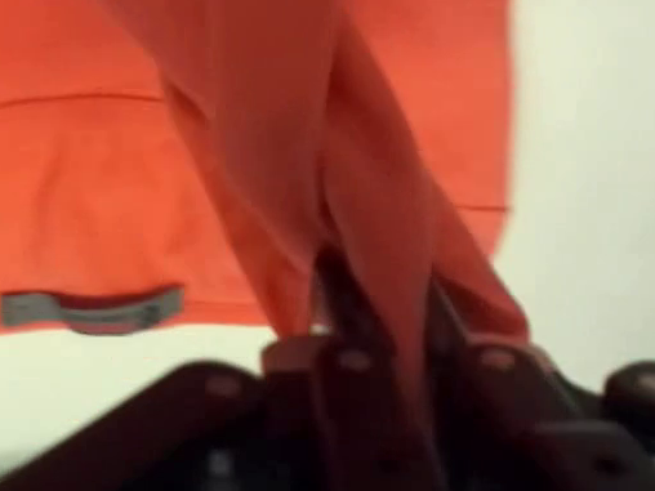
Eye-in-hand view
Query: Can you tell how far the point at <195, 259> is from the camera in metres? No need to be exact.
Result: 0.34 m
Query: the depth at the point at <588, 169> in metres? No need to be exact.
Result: 0.36 m
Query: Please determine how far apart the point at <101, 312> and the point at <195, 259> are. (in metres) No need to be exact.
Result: 0.04 m
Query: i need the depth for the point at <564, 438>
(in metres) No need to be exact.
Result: 0.11 m
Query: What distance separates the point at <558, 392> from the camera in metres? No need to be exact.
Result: 0.13 m
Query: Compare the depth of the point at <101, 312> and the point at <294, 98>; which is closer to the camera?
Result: the point at <294, 98>
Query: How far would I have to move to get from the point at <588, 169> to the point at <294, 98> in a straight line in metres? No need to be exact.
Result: 0.23 m
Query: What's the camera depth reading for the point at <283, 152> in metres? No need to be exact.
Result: 0.16 m
